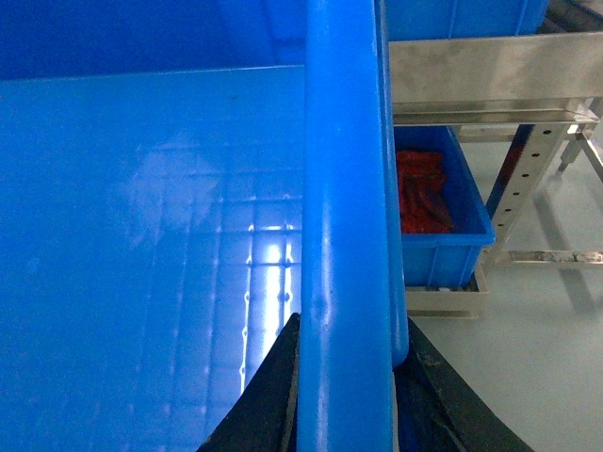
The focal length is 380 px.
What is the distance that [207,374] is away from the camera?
0.211 metres

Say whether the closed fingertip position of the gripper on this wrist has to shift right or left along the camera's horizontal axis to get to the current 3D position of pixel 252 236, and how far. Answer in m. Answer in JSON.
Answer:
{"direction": "left", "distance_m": 0.044}

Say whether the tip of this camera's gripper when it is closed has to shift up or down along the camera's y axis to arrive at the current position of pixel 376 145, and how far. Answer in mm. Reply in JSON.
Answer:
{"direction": "up", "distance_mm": 41}

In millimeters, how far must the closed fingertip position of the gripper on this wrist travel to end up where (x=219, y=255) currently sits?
151

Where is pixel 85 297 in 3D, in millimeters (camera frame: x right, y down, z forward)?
(-141, 40, 237)

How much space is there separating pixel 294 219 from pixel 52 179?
17.9 cm

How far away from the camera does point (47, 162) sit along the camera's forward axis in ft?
0.893

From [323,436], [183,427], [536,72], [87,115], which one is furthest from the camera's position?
[536,72]

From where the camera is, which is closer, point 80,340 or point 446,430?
point 446,430

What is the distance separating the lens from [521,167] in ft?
2.340

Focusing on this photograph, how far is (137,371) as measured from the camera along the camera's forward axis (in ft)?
0.712

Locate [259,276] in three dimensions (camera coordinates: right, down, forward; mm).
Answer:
(-30, 26, 229)

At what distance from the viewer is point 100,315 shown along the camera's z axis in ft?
0.760

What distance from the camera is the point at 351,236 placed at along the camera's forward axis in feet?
0.240

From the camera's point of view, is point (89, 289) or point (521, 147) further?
point (521, 147)

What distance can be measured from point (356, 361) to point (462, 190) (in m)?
0.883

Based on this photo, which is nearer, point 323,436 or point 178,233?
point 323,436

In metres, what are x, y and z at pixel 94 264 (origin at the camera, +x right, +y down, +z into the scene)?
(-0.139, 0.020, 0.244)

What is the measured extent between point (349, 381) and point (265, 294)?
0.537ft

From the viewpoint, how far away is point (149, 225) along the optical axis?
0.815 feet

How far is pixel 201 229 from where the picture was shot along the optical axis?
244 mm

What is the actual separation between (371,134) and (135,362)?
205mm

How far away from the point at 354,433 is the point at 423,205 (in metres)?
0.897

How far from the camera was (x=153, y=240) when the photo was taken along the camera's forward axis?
24.5cm

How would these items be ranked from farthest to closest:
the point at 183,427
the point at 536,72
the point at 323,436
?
the point at 536,72, the point at 183,427, the point at 323,436

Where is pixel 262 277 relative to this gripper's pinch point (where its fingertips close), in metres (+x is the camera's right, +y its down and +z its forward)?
(-0.037, 0.004, 0.127)

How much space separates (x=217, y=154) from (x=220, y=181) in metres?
0.021
